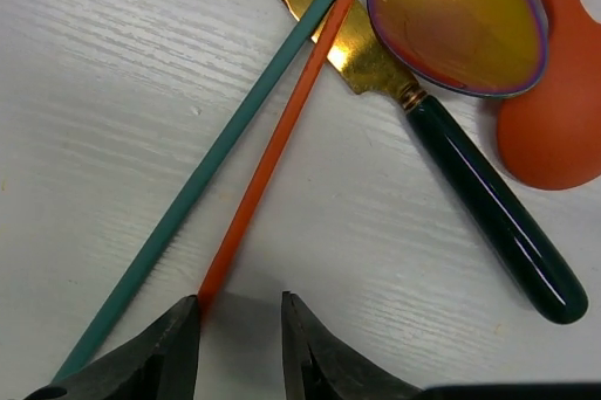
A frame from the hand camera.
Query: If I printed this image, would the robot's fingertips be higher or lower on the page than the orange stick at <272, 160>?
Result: The robot's fingertips are lower in the image.
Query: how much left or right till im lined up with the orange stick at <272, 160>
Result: About 10 mm to the right.
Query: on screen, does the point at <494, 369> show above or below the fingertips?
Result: In the picture, the point at <494, 369> is below the fingertips.
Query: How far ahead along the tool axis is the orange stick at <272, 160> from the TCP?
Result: Close to 27 mm.
